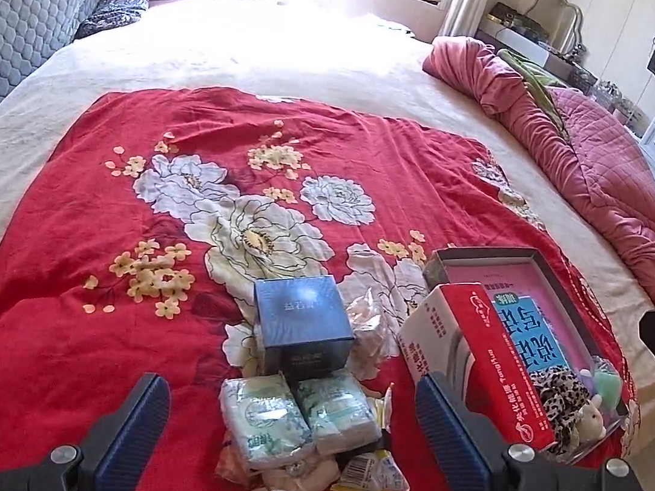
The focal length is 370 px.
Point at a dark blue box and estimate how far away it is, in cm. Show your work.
Position in the image: (302, 317)
Edges: (261, 336), (350, 323)
Size in the image = √((350 − 261)² + (336 − 323)²) = 90 px
Real size ≈ 7.3 cm
Depth = focal length × real size ÷ size in the image = 370 × 7.3 ÷ 90 = 30.0 cm
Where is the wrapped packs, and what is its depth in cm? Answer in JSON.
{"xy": [292, 415], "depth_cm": 26.3}
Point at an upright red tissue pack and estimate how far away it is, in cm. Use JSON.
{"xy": [499, 367], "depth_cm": 27.4}
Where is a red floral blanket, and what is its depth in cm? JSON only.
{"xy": [68, 240], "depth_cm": 36.1}
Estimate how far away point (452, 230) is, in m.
0.517
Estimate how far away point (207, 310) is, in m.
0.362
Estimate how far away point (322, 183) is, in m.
0.534
